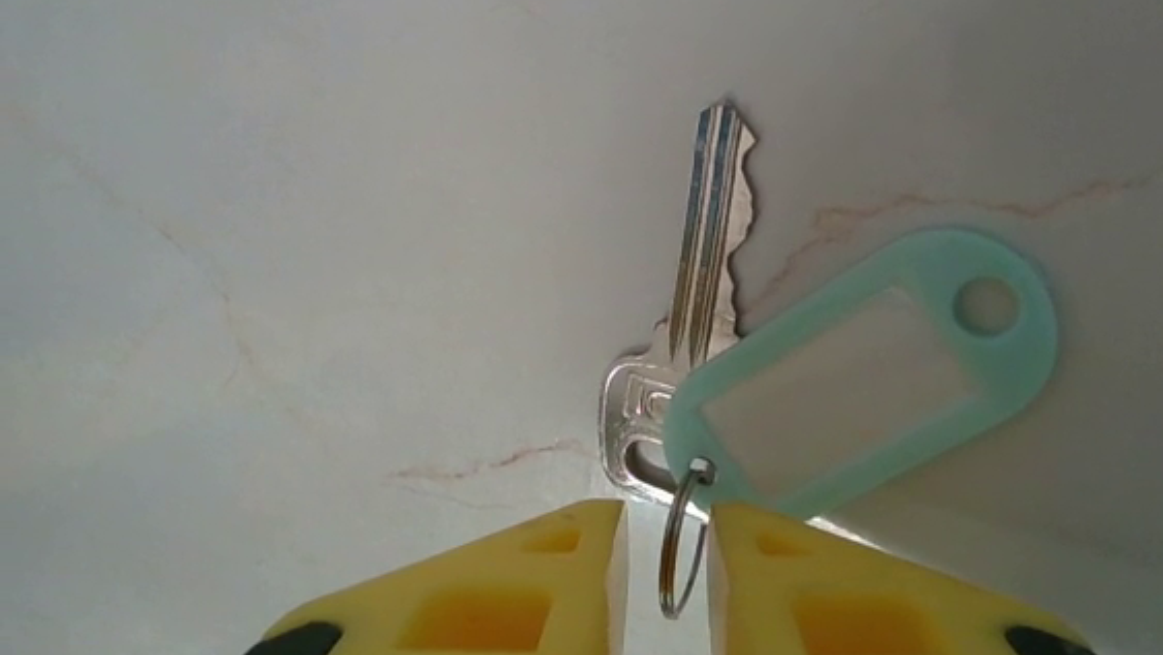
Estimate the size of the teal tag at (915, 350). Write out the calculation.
Physical size ≈ 4.5 cm
Endpoints: (715, 471), (1039, 277)
Size in the image = √((1039 - 715)² + (471 - 277)²) = 378 px
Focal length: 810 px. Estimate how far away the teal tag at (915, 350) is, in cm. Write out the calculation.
Depth = focal length · physical size / size in the image = 810 · 4.5 / 378 = 9.6 cm
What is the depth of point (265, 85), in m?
0.128
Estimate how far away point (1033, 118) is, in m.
0.082
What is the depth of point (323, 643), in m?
0.062
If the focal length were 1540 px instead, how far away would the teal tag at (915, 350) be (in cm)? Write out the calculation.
Depth = focal length · physical size / size in the image = 1540 · 4.5 / 378 = 18.3 cm
